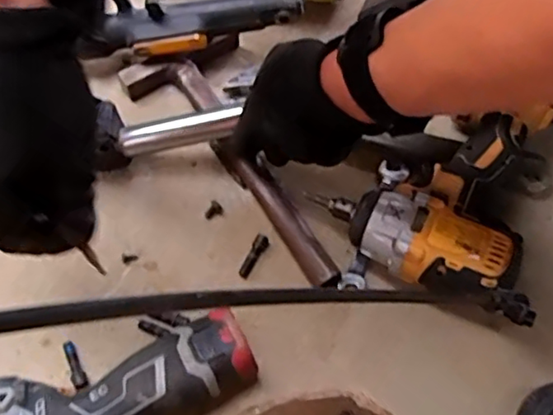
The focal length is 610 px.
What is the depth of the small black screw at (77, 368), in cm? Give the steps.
Edge pixels: (65, 342), (83, 388)
Physical size ≈ 3.8 cm
Size in the image = √((83 - 65)² + (388 - 342)²) = 49 px
Distance from the camera = focal length · physical size / size in the image = 610 · 3.8 / 49 = 47.3 cm
